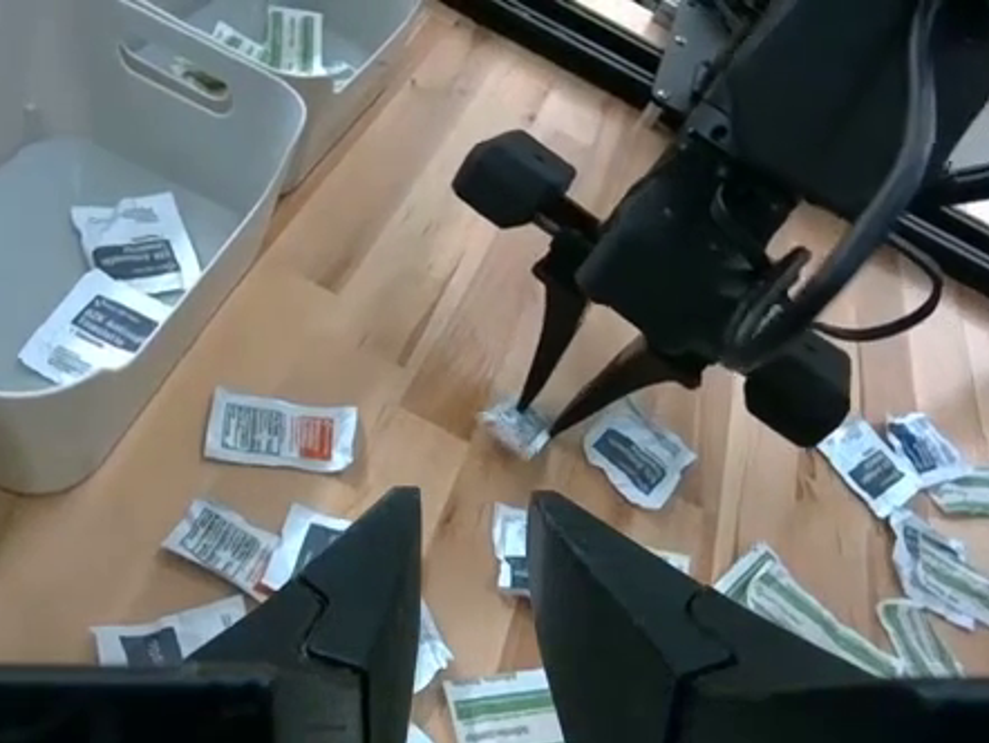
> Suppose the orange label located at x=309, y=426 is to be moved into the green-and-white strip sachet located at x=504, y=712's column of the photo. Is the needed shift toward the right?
yes
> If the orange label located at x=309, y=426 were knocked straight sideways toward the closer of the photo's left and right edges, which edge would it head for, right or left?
left
